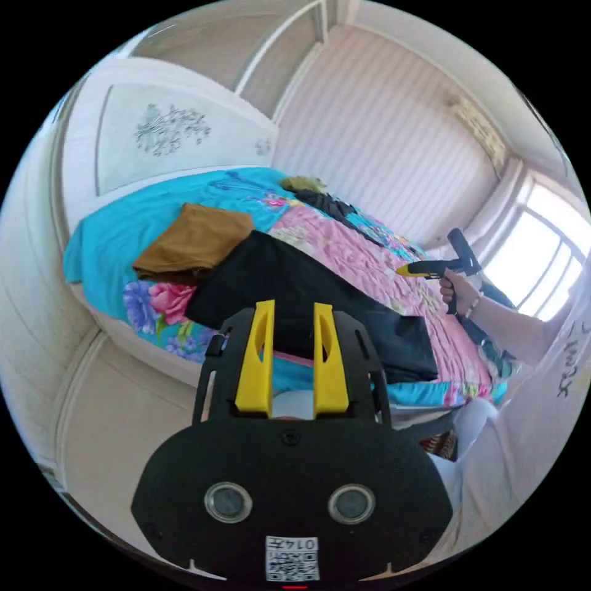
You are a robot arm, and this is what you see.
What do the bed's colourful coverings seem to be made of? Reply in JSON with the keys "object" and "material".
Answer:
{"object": "bed coverings", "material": "fabric"}
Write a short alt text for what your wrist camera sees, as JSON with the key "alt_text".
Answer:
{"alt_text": "Fisheye view over a gripper with yellow fingers facing a bed with floral bedding and clothes laid on it, while a person at the right holds another gripper device."}
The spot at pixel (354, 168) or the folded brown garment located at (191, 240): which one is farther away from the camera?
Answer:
The spot at pixel (354, 168)
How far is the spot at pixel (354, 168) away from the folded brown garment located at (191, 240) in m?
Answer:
2.1 m
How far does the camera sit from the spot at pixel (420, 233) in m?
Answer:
2.0 m
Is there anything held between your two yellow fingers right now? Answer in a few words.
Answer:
No, they are open and empty.
